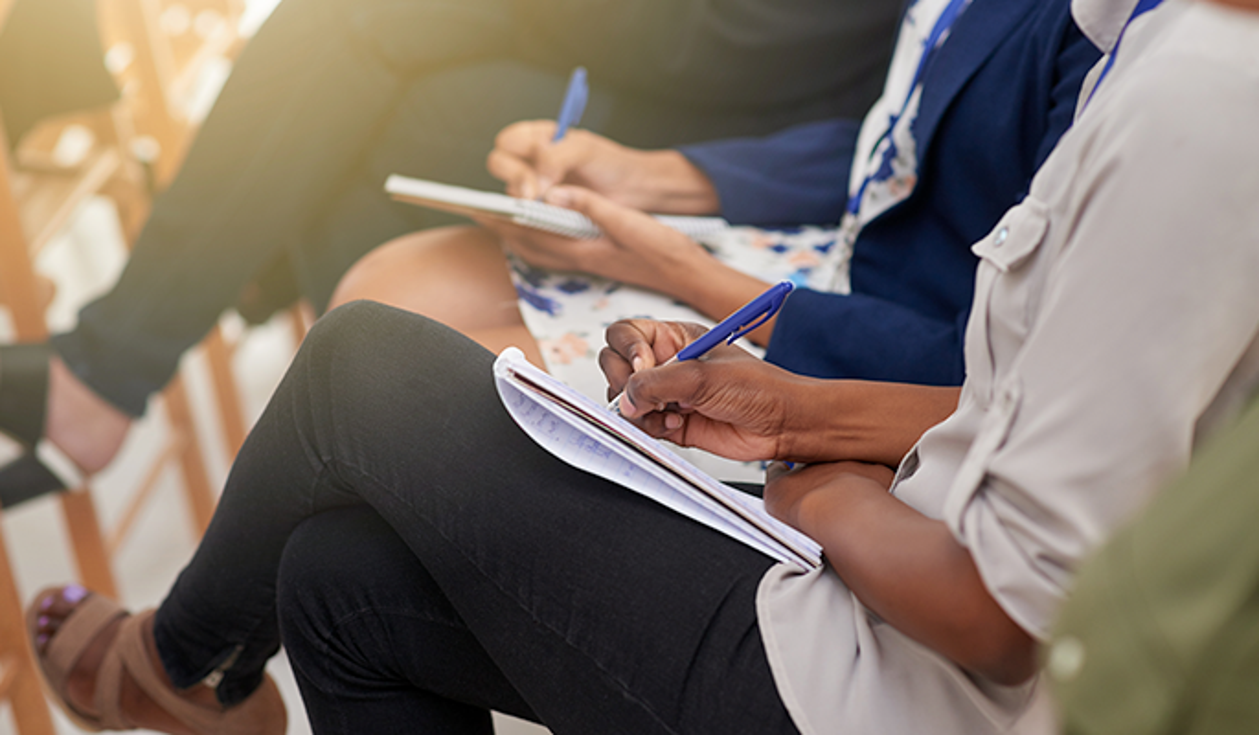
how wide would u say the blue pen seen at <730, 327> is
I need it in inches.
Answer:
0.5 inches
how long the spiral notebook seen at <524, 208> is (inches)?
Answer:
9.4 inches
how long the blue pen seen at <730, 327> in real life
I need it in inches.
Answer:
4.5 inches
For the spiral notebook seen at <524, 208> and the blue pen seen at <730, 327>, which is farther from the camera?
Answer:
the spiral notebook
